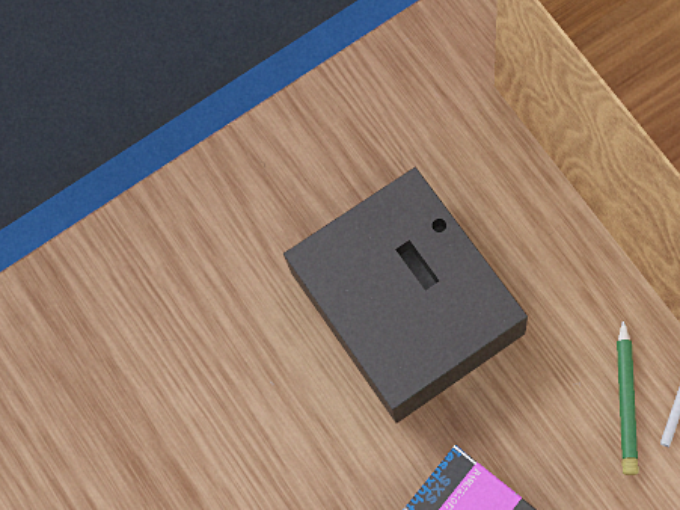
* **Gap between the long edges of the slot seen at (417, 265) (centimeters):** 1.0
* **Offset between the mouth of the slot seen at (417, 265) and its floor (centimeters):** 1.5
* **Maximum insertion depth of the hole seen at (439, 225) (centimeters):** 1.3
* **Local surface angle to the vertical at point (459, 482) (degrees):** 90
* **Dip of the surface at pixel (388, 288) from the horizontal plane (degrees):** 0
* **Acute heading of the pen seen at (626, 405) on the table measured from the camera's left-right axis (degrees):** 89
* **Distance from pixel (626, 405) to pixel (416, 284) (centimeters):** 13.7
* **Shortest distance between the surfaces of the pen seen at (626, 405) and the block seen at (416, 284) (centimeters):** 5.3
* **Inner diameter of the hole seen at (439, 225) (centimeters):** 0.8
